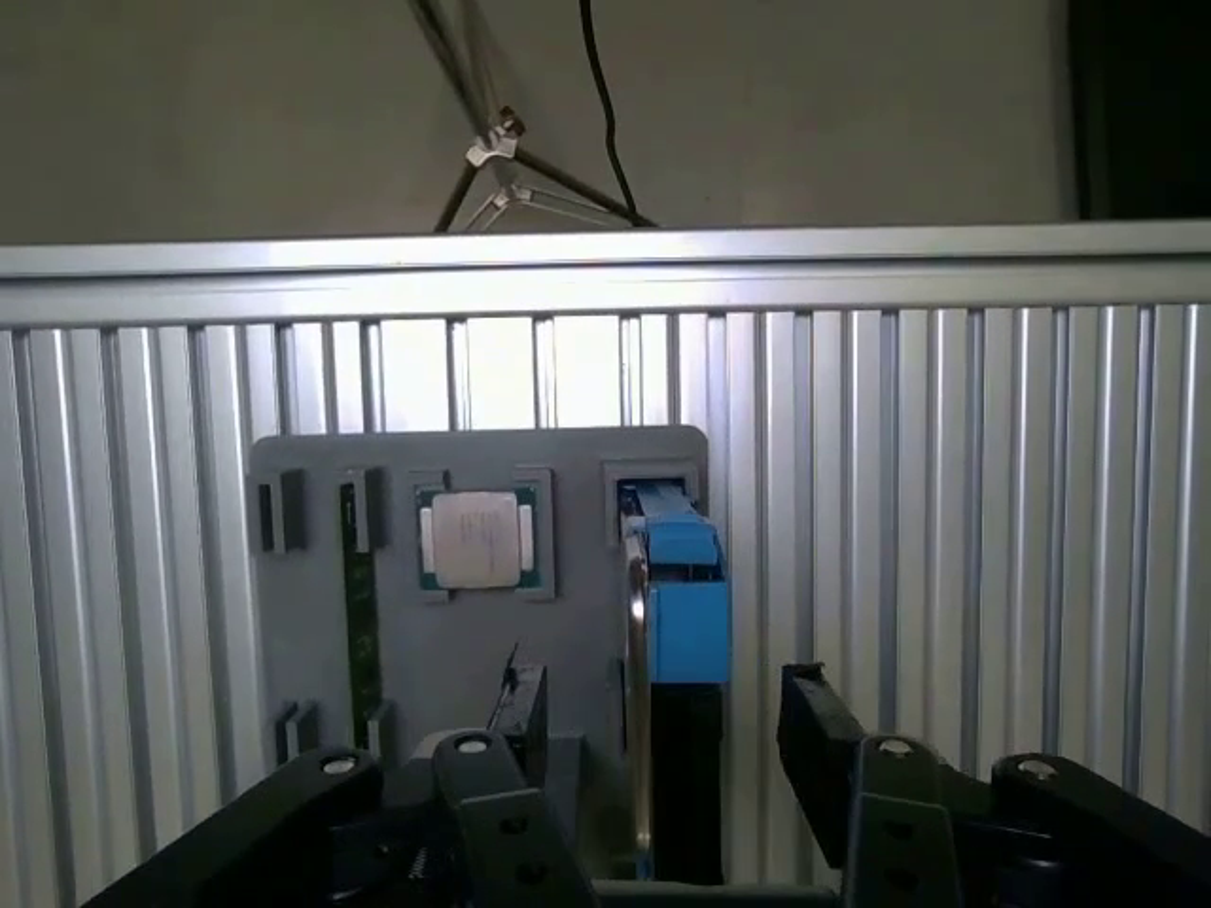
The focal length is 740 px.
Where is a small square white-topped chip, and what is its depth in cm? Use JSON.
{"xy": [477, 538], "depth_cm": 32.1}
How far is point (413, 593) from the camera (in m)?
0.34
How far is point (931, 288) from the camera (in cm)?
33.8
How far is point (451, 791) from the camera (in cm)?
8.8
